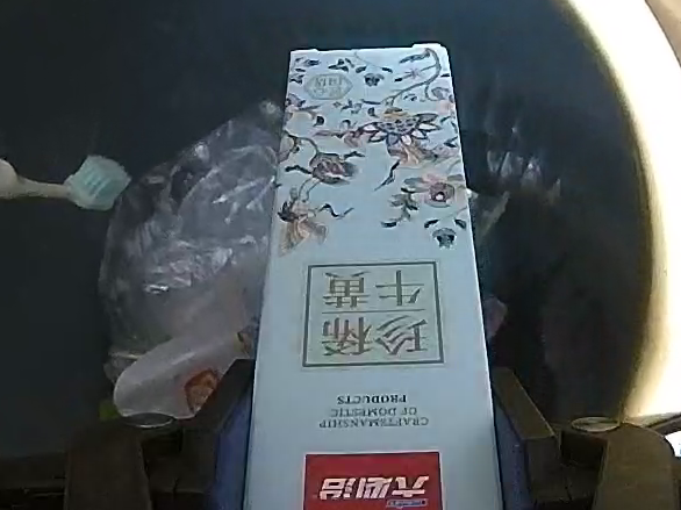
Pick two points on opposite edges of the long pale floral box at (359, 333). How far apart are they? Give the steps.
Actual size ≈ 3.5 cm
Edge pixels: (259, 333), (484, 333)
Size in pixels = 484 − 259 = 225 px
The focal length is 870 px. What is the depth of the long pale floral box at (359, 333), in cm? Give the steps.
Distance from the camera = focal length × actual size ÷ size in pixels = 870 × 3.5 ÷ 225 = 13.5 cm
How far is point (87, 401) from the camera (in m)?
0.41
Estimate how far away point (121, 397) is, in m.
0.41
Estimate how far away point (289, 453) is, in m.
0.12
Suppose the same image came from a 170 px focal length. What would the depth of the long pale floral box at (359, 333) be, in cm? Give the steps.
Distance from the camera = focal length × actual size ÷ size in pixels = 170 × 3.5 ÷ 225 = 2.6 cm
